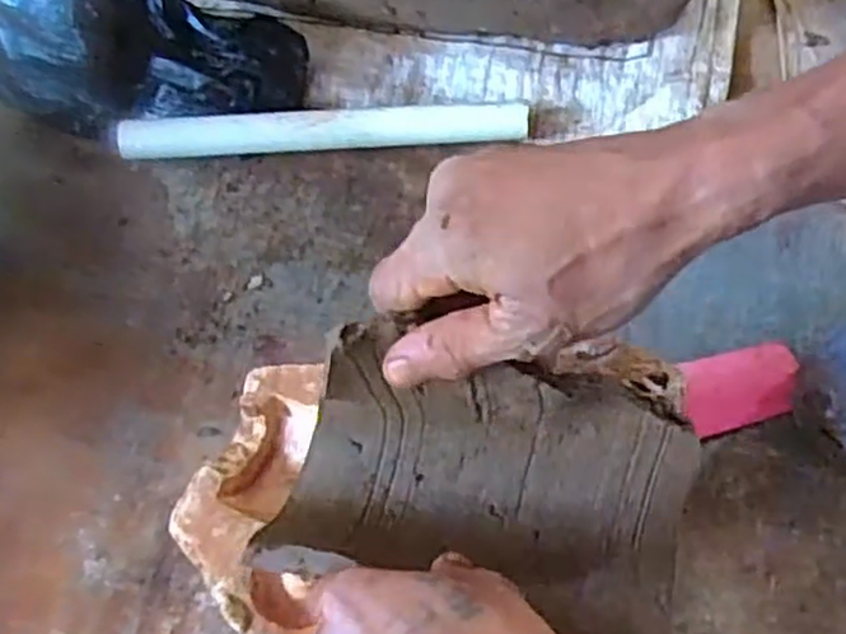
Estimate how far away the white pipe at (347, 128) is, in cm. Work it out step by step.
Edge pixels: (114, 141), (530, 121)
Physical span ≈ 27.8 cm
Span in pixels = √((530 - 114)² + (141 - 121)²) = 416 px
Focal length ≈ 870 px
Distance from the camera = focal length · physical span / span in pixels = 870 · 27.8 / 416 = 58.1 cm
